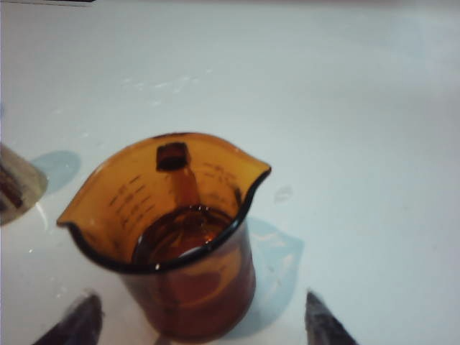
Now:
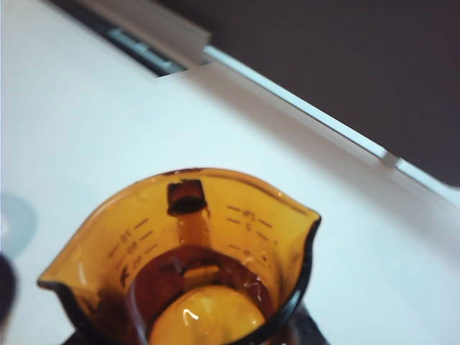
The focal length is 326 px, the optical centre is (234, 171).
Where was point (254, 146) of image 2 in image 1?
[189, 11]
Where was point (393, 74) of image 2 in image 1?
out of view
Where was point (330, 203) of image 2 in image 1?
[270, 17]
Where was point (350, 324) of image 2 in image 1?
[301, 75]
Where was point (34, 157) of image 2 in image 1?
out of view
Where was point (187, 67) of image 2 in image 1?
out of view
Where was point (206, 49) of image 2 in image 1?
out of view
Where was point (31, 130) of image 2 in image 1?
out of view
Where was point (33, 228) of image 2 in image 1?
[0, 111]
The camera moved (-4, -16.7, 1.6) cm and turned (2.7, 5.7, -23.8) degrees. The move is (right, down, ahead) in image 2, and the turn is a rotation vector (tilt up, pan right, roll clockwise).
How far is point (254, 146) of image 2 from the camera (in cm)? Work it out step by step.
Match in image 1: (189, 11)
Lens distortion: small
Corrected for the turn = (189, 11) rotated by (-2.7, -5.7, 23.8) degrees = (223, 17)
Parallax in y = 17 - 146 = -129 px
Pixels from centre = 17 - 171 = -154 px
Depth = (focal length * move down - pixels from centre * move ahead) / parallax = (326 * (-16.7) - (-154) * 1.6) / (-129) = (-5444.2 - (-246.4)) / (-129) = -5197.8 / (-129) = 40.3 cm
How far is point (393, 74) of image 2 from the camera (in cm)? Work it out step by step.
Match in image 1: out of view, so can't triangulate
Depth: about 38.6 cm
